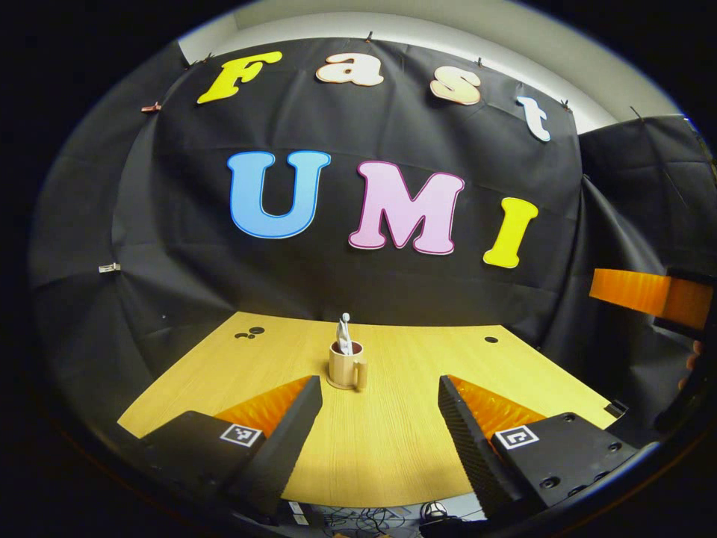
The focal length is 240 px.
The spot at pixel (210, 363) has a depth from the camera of four hundred ninety millimetres.
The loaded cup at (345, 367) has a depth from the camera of four hundred eighty-five millimetres.
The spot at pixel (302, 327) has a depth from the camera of eight hundred four millimetres.
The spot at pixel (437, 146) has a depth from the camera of six hundred eighty-five millimetres.
